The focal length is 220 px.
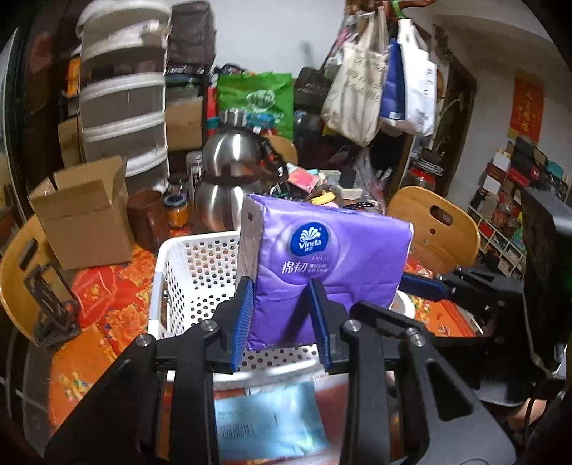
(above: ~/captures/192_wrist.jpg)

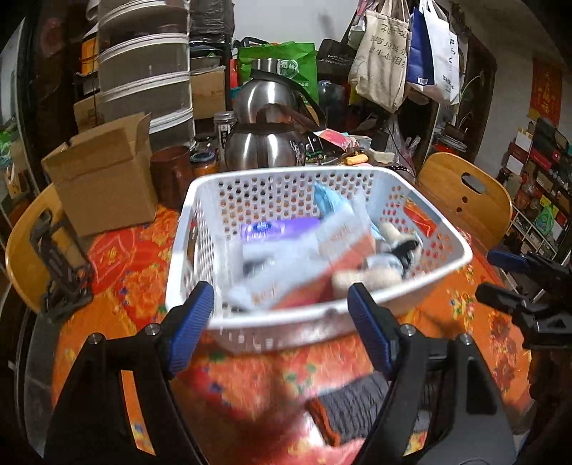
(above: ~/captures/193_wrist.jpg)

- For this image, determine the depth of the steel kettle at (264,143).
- 36.9 centimetres
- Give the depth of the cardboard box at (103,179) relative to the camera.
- 28.9 centimetres
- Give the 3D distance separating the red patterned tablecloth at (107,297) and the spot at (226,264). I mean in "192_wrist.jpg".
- 27.9 centimetres
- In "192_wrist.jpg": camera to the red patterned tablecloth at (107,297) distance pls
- 32.8 centimetres
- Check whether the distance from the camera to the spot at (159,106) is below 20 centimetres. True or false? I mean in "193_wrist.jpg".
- False
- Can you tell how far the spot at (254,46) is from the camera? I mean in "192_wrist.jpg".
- 95.0 centimetres
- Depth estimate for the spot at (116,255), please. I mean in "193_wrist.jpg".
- 31.4 centimetres
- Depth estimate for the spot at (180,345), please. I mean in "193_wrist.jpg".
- 7.0 centimetres
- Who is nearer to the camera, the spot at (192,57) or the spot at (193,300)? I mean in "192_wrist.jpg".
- The spot at (193,300)
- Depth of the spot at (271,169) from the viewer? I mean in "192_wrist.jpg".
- 42.0 centimetres
